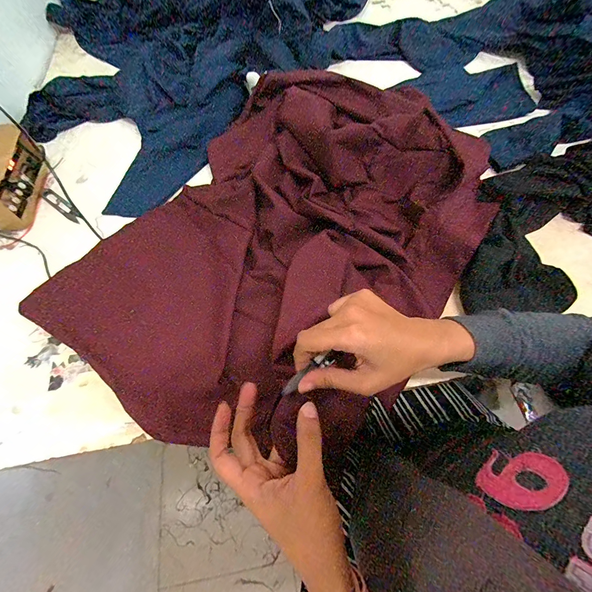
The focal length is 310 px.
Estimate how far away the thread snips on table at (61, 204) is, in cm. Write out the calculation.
Opposite edges: (42, 192), (79, 223)
Real span ≈ 8.6 cm
Span in the image = √((79 - 42)² + (223 - 192)²) = 48 px
Distance = focal length · real span / span in the image = 310 · 8.6 / 48 = 55.5 cm
